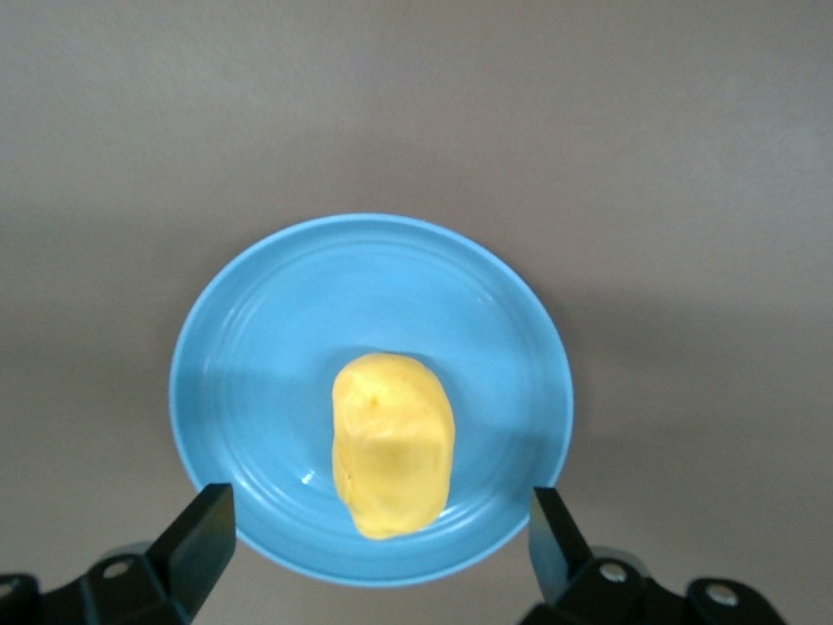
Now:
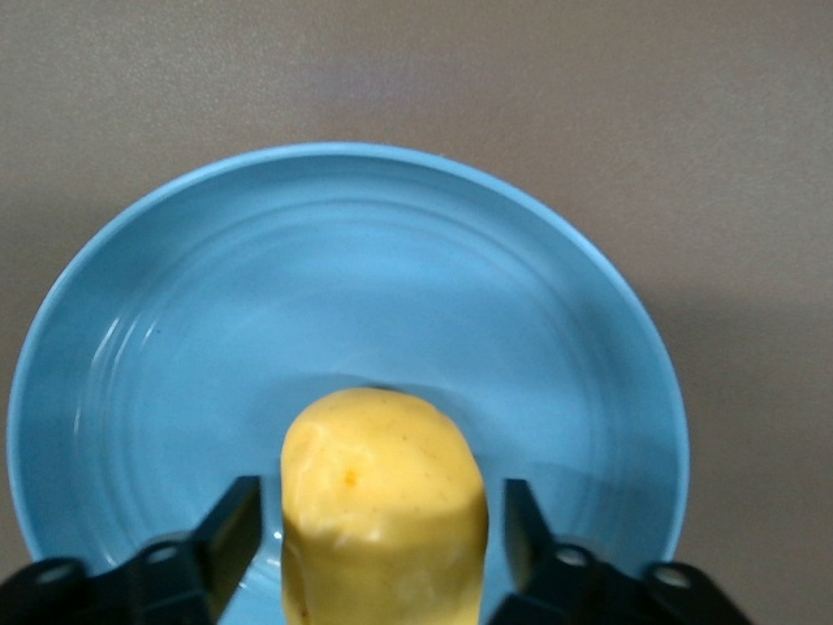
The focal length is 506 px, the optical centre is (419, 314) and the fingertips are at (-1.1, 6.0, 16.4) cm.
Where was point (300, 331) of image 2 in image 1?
[341, 319]
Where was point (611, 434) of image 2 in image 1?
[530, 382]
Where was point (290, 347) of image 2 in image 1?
[335, 328]
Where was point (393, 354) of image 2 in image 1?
[398, 333]
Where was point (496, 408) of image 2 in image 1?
[460, 365]
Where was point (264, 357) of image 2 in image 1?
[319, 334]
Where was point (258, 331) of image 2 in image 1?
[315, 318]
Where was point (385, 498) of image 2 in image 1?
[393, 411]
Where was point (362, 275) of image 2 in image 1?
[379, 285]
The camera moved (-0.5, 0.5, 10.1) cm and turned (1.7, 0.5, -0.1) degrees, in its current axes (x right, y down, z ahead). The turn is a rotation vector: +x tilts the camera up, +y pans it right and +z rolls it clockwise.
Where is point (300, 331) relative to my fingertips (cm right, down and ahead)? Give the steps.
Match in image 1: (341, 319)
Lens distortion: small
Corrected for the turn = (341, 319) rotated by (-1.7, -0.5, 0.1) degrees = (336, 334)
Disparity in x = 336 - 300 = 36 px
Pixels from centre = 336 - 419 = -83 px
Depth = (focal length * move right - pixels from centre * move ahead) / disparity = (506 * (-0.5) - (-83) * 10.1) / 36 = (-253 - (-838.3)) / 36 = 585.3 / 36 = 16.3 cm
Right of the camera = (x - centre x) * depth / focal length = (300 - 419) * 16.3 / 506 = -3.8 cm
Down from the camera = (y - centre y) * depth / focal length = (331 - 314) * 16.3 / 506 = 0.5 cm
Offset = (right, down, depth) - fingertips = (-3.8, 0.5, 16.3) - (-1.1, 6.0, 16.4) = (-2.7, -5.5, -0.1) cm
Between the fingers? no
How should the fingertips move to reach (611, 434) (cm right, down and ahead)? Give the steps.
Match in image 1: (530, 382)
Lens distortion: small
Corrected for the turn = (530, 382) rotated by (-1.7, -0.5, 0.1) degrees = (526, 397)
Disparity in x = 526 - 611 = -85 px
Pixels from centre = 526 - 419 = 107 px
Depth = (focal length * move right - pixels from centre * move ahead) / disparity = (506 * (-0.5) - 107 * 10.1) / (-85) = (-253 - 1080.7) / (-85) = -1333.7 / (-85) = 15.7 cm
Right of the camera = (x - centre x) * depth / focal length = (611 - 419) * 15.7 / 506 = 6.0 cm
Down from the camera = (y - centre y) * depth / focal length = (434 - 314) * 15.7 / 506 = 3.7 cm
Offset = (right, down, depth) - fingertips = (6.0, 3.7, 15.7) - (-1.1, 6.0, 16.4) = (7.1, -2.3, -0.7) cm
Between the fingers? no
